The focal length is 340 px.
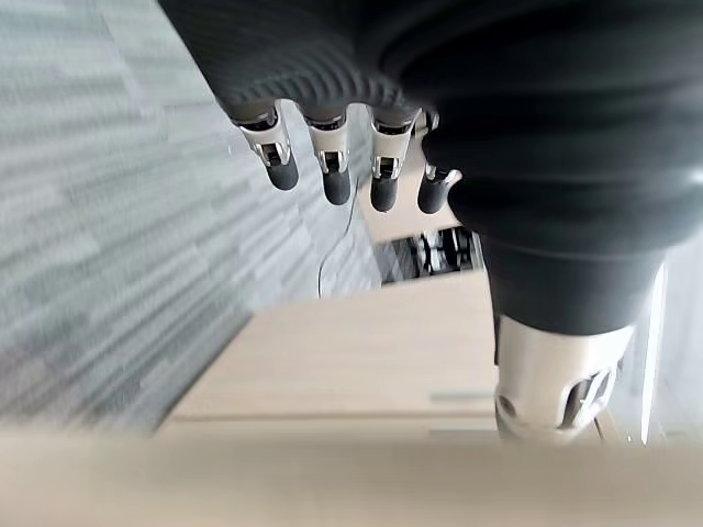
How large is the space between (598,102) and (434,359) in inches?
23.07

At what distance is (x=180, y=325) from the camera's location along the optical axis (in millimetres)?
820

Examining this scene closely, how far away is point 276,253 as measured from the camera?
1191mm

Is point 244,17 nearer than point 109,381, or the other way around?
point 244,17

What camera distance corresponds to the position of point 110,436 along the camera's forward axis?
0.089 m

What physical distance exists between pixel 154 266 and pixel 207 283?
0.144 m

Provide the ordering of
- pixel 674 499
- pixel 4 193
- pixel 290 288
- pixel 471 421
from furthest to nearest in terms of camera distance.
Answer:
pixel 290 288 > pixel 4 193 > pixel 471 421 > pixel 674 499

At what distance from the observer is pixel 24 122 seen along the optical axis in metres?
0.599

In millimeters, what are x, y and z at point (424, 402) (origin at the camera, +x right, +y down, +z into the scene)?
(99, 183, 529)

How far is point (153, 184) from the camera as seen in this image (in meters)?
0.813

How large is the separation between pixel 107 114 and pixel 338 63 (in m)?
0.922

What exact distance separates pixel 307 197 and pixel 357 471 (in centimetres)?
145.3

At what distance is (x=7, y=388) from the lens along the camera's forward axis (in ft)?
1.720

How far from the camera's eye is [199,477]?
0.067 metres

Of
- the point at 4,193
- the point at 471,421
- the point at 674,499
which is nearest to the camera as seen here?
the point at 674,499

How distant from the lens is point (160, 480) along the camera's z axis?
0.071 meters

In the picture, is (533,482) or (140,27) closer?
(533,482)

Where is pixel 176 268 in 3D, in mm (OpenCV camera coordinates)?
(-443, -36, 831)

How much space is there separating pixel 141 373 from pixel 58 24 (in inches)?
28.29

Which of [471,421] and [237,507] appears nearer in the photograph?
[237,507]

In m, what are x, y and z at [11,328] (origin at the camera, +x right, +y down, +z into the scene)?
(-0.552, 0.072, 0.541)

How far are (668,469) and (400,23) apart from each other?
0.306 feet

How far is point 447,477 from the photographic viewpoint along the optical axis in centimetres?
6.3
